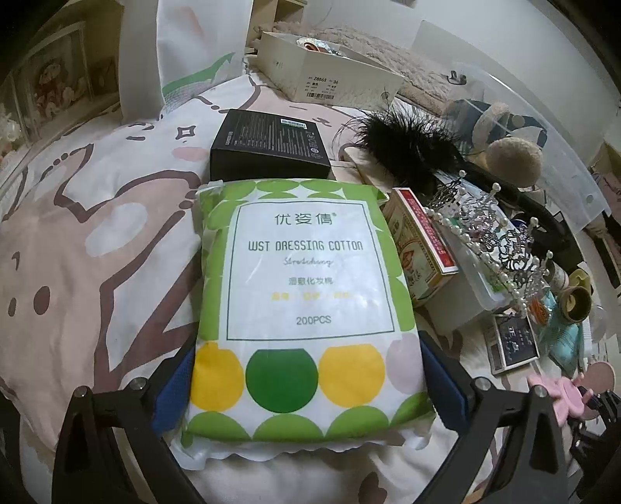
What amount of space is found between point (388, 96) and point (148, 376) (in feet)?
2.058

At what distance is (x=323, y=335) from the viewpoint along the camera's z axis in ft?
0.299

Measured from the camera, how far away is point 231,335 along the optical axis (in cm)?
8.9

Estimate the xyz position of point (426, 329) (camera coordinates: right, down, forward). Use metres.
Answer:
(0.095, 0.051, 0.170)

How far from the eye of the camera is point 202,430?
0.070 m

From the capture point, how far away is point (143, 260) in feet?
0.447

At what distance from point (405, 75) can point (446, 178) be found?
720 mm

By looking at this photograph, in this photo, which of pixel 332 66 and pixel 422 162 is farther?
pixel 332 66

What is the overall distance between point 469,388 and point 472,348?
0.459ft

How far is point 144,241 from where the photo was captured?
0.475 ft

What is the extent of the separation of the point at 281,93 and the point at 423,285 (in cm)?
45.2

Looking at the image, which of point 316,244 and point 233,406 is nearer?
point 233,406

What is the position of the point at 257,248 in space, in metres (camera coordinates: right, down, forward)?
(-0.024, -0.008, 0.111)

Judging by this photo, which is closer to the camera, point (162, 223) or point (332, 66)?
point (162, 223)

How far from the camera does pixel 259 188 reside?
0.452 feet

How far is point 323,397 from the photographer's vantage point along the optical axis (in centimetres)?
8.0

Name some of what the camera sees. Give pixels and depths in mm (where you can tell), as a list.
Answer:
- container (543,128)
- cotton pack (307,302): 98 mm

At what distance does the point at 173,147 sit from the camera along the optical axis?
0.686 ft
